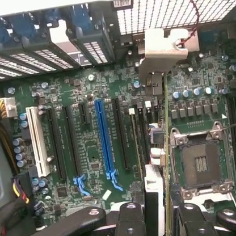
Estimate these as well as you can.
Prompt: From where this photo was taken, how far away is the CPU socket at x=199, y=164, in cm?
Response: 28.8 centimeters.

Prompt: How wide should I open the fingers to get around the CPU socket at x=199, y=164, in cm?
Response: 4.8 centimeters.

